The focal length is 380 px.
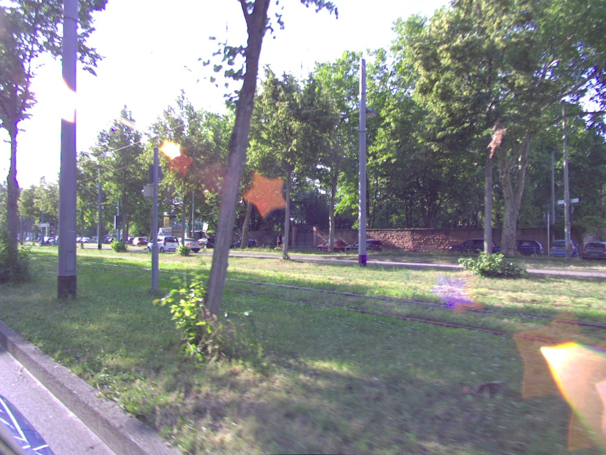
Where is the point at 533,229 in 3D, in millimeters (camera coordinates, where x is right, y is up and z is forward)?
(20511, -169, 33272)

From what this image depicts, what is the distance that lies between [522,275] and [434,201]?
27.5 m

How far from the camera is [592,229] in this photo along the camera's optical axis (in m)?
32.9

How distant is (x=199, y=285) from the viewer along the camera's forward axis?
1132 centimetres

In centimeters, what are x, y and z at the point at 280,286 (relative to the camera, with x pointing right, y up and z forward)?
(-64, -163, 1075)

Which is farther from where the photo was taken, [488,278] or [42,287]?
[488,278]

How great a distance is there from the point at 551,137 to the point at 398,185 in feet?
52.1

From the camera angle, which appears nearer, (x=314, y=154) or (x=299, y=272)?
(x=299, y=272)

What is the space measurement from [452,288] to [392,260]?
14.9 meters

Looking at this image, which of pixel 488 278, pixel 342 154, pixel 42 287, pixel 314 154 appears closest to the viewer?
pixel 42 287

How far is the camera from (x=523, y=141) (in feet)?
46.9

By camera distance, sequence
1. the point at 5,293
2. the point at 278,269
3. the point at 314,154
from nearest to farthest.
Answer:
the point at 5,293, the point at 278,269, the point at 314,154

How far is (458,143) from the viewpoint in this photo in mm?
12804

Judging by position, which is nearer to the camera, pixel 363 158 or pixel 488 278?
pixel 488 278

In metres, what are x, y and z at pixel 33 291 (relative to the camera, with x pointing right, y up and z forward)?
(-6.81, -1.57, 9.68)

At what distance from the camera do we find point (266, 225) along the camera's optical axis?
5889 centimetres

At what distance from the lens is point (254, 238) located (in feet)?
193

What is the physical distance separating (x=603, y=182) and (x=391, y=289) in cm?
5423

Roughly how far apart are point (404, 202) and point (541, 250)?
15.1m

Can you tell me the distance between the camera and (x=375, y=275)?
13.6 metres

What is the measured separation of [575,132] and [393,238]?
19146 mm

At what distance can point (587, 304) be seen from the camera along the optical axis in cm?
721

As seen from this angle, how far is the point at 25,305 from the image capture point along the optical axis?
7527 mm
